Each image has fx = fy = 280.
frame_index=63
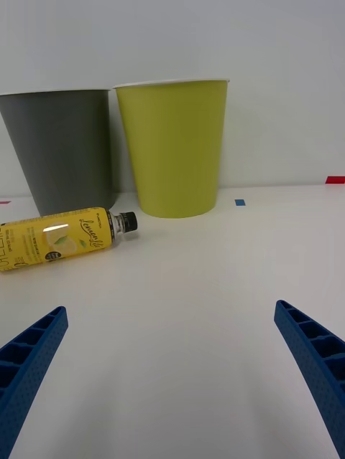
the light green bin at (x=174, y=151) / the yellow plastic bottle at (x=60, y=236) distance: 22.4 centimetres.
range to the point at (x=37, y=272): 38.4 centimetres.
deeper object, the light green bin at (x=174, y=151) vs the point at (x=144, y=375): The light green bin at (x=174, y=151).
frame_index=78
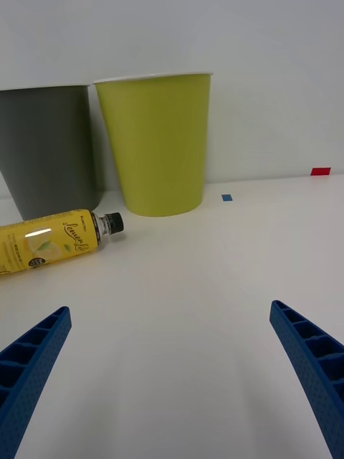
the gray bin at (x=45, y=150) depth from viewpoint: 46.0 centimetres.
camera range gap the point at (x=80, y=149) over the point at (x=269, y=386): 28.6 centimetres.
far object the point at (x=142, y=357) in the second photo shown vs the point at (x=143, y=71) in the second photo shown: The point at (x=143, y=71) in the second photo shown.
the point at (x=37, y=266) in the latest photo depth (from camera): 39.2 centimetres.
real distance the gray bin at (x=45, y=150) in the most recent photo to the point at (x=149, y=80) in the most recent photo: 20.5 centimetres.
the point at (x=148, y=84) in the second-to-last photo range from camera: 41.3 centimetres.
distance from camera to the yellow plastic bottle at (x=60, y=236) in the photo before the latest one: 38.2 centimetres.
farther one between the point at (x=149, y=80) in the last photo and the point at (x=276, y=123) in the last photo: The point at (x=276, y=123) in the last photo.
